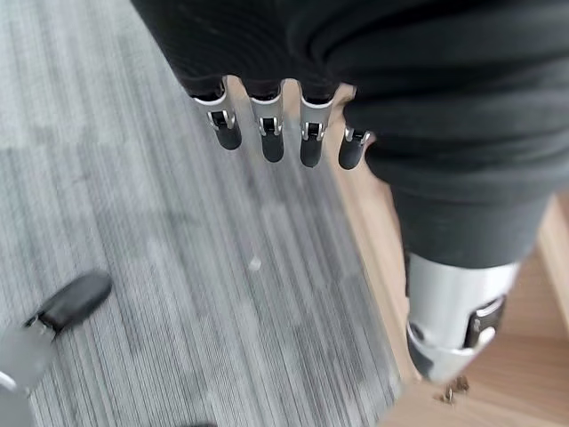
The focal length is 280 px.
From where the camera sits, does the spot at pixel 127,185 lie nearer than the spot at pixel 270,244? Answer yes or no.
yes

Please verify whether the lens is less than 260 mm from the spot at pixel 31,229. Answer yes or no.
no

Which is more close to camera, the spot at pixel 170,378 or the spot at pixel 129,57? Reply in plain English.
In the comparison between the spot at pixel 170,378 and the spot at pixel 129,57, the closer to the camera is the spot at pixel 170,378.

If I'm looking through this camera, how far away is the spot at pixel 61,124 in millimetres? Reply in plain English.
The estimated depth of the spot at pixel 61,124 from the camera is 509 mm.

